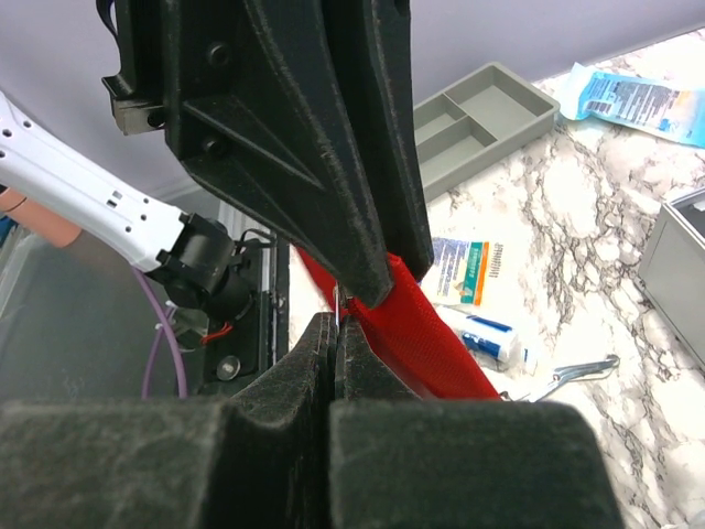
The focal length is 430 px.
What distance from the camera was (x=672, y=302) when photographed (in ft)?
1.184

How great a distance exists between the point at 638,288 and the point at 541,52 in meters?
0.391

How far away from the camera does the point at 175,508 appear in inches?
1.12

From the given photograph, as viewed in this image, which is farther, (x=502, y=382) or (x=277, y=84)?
(x=502, y=382)

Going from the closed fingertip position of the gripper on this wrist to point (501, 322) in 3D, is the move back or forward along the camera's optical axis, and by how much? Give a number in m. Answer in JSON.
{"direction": "forward", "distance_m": 0.286}

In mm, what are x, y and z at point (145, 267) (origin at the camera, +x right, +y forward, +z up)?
(-209, 428, 0)

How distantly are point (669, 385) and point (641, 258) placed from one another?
0.110m

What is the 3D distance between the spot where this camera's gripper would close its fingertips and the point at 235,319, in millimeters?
414

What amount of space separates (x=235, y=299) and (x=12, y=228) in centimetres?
66.7

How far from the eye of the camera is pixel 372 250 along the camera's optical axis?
4.62 inches

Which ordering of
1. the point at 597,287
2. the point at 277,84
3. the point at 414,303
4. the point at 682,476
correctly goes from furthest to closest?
the point at 597,287 > the point at 682,476 > the point at 414,303 > the point at 277,84

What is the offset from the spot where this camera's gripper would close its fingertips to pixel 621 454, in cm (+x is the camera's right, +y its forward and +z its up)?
(22.1, 19.6, -13.2)

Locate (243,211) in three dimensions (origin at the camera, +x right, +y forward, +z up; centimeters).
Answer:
(-3.5, 13.4, 1.8)

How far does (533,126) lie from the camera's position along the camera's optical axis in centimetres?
52.2

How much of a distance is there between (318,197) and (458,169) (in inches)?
17.51

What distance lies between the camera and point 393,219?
0.131m

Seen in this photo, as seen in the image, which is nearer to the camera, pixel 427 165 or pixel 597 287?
pixel 597 287

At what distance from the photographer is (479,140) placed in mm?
569

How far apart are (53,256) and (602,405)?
0.864 metres

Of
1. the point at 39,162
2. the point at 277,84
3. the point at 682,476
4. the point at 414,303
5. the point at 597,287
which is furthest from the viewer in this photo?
the point at 597,287

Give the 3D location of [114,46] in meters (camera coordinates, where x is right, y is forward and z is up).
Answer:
(-0.322, 0.567, 0.294)

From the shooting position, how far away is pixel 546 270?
1.474 feet

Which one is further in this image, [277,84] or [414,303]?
[414,303]

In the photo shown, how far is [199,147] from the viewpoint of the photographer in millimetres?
136

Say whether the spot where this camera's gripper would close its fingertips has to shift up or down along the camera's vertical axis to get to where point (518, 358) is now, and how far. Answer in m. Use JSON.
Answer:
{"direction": "down", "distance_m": 0.067}

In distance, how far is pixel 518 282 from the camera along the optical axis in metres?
0.453

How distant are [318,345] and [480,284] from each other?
0.382 metres
